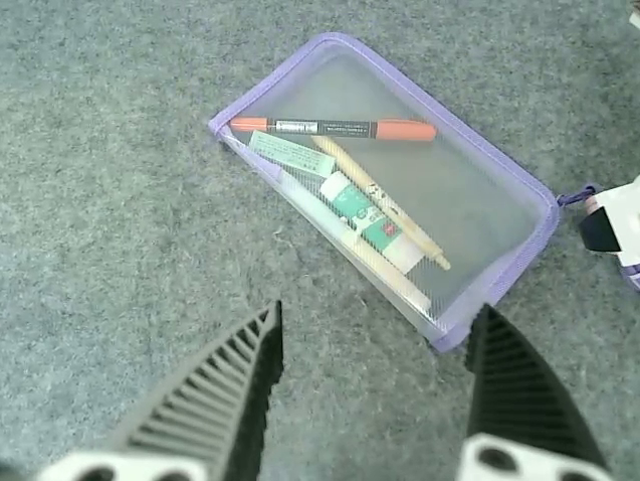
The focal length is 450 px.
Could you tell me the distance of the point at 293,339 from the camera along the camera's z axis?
0.976 ft

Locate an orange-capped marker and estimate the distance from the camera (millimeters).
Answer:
(332, 128), 330 millimeters

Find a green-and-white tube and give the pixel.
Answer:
[366,214]

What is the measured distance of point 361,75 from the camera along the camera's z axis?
1.113 feet

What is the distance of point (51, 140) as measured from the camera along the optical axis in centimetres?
32.7

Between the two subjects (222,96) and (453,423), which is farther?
(222,96)

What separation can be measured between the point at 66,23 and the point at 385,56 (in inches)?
9.65

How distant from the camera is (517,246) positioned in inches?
12.24

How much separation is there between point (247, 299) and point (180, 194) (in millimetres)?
88

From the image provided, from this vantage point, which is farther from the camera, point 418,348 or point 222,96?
point 222,96

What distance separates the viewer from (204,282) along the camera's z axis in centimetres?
30.5

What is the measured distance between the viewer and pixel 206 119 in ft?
1.085

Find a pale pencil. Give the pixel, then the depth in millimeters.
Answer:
(387,206), 317 millimeters

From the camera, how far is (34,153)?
1.065ft

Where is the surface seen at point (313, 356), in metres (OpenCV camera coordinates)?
(-0.004, 0.076, 0.295)

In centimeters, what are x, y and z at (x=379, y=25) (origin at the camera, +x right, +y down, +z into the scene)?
(4.5, -16.4, 34.8)

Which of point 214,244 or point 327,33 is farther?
point 327,33

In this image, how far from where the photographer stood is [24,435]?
0.286 meters

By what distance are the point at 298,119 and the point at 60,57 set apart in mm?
186

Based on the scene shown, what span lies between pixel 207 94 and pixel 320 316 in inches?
7.17
